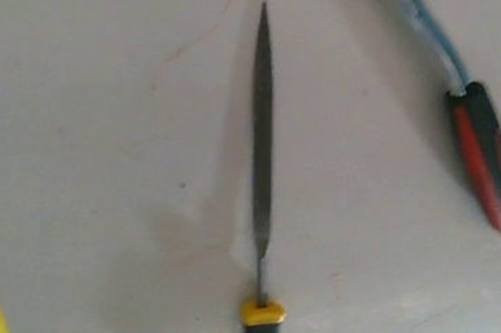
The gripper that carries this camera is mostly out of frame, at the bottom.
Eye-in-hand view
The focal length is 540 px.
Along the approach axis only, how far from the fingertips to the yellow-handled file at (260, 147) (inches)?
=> 4.3 in
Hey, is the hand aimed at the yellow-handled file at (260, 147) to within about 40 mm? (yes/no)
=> Yes
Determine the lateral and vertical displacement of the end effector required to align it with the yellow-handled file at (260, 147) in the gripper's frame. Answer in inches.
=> 0.3 in to the left, 0.8 in down
